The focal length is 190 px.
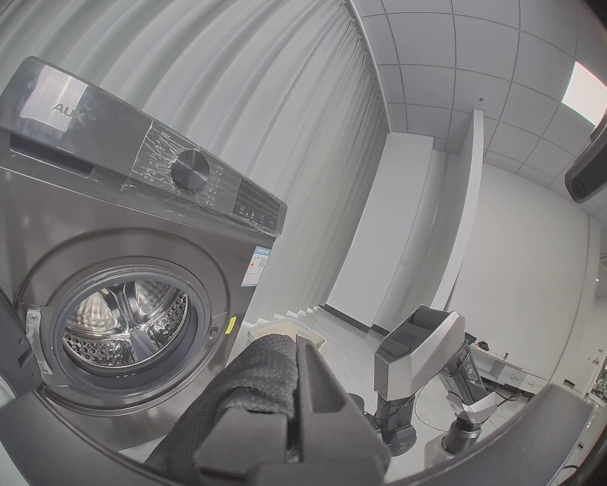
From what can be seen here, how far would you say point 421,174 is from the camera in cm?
249.2

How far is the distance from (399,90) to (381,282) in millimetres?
2595

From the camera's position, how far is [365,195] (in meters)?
2.647

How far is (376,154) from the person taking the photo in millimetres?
2551

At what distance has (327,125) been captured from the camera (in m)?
1.351

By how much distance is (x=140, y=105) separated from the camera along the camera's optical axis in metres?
0.417

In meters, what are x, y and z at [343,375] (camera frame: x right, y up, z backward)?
(0.305, -0.969, -1.205)

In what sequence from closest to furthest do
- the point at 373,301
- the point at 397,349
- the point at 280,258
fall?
1. the point at 397,349
2. the point at 280,258
3. the point at 373,301

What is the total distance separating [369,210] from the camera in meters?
2.706

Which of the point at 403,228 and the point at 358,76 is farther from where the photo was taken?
the point at 403,228

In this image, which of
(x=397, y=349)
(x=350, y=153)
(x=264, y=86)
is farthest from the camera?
(x=350, y=153)

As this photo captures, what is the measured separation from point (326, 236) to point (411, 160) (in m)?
1.983

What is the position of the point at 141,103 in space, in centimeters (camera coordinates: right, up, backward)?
(-55.5, 49.1, -41.8)

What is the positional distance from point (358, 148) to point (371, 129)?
545 mm

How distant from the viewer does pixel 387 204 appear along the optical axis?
2616 millimetres

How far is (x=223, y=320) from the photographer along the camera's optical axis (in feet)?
1.450

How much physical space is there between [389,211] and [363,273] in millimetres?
959

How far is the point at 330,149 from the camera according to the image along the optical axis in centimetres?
150.8

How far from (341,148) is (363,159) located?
2.183ft

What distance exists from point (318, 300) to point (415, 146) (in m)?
2.800

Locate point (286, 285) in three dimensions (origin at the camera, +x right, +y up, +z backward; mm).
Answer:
(-146, -371, -1620)

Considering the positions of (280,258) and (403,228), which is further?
(403,228)

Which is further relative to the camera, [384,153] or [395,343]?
[384,153]
